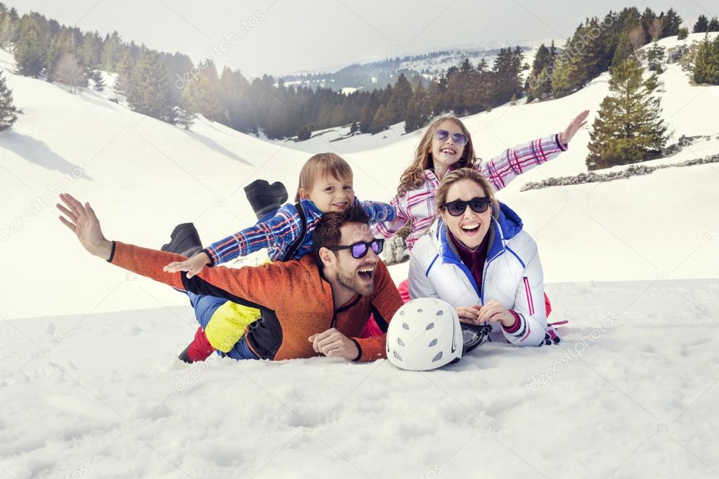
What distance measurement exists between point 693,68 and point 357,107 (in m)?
23.7

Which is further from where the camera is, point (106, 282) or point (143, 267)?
point (106, 282)

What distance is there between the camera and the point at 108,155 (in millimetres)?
30422

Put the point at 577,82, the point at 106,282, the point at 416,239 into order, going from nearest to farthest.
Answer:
the point at 416,239 → the point at 106,282 → the point at 577,82

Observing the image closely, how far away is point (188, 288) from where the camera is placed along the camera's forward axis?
3471 mm

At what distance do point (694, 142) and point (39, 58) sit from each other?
40627 mm

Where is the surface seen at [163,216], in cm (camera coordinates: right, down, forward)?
(-812, -95, 2388)

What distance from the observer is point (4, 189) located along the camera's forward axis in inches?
985

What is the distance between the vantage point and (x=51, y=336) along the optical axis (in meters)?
7.73

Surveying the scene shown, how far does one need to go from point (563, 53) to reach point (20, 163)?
3180 cm

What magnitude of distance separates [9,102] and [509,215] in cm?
3237

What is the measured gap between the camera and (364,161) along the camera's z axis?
1359 inches

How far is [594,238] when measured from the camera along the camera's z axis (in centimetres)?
1367

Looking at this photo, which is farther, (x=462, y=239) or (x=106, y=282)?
(x=106, y=282)

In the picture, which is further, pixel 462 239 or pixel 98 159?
pixel 98 159

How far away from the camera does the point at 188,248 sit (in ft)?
16.4

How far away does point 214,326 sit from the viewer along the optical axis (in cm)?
416

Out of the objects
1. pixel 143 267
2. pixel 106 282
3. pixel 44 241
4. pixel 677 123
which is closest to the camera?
pixel 143 267

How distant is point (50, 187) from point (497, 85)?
2880 cm

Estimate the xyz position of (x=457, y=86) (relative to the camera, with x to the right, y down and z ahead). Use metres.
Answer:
(7.00, -11.01, 41.31)

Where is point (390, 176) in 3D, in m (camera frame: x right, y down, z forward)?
(1.58, -3.22, 29.50)

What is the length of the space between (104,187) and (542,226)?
2094cm

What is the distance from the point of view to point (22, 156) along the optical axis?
28.1m
